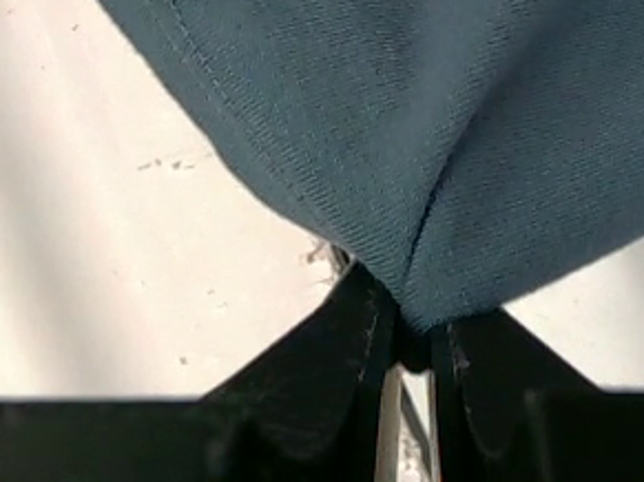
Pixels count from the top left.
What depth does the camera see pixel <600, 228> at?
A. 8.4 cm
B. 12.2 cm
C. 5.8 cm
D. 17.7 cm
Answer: B. 12.2 cm
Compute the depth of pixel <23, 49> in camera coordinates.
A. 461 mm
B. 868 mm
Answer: A. 461 mm
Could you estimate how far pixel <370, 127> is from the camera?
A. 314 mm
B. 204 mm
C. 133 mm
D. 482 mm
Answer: C. 133 mm
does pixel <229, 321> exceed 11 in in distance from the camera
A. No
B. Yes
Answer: B. Yes
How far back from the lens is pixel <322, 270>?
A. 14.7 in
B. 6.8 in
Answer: A. 14.7 in
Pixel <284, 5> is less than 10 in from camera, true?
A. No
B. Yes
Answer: B. Yes
